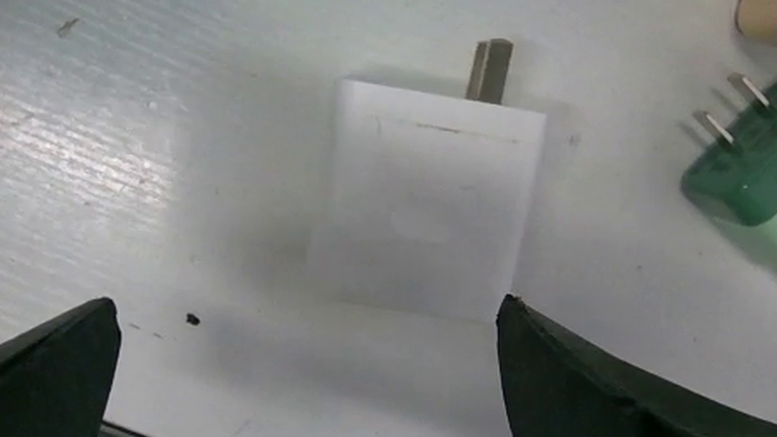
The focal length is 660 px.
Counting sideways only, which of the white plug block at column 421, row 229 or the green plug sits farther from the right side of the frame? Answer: the white plug block
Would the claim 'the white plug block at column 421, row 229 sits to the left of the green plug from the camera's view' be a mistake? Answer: no
